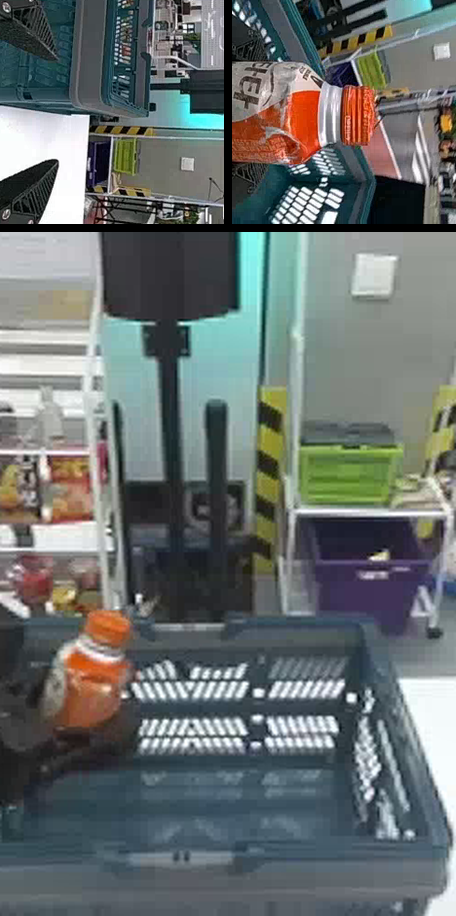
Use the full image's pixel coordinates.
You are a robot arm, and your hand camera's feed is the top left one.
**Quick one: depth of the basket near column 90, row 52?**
around 0.300 metres

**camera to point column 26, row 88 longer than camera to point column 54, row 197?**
no

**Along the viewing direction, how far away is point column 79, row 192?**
around 0.732 metres

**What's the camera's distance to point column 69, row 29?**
around 0.327 metres

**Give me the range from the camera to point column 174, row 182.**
around 2.075 metres

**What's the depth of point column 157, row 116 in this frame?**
around 2.223 metres

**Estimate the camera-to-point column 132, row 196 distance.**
around 2.021 metres

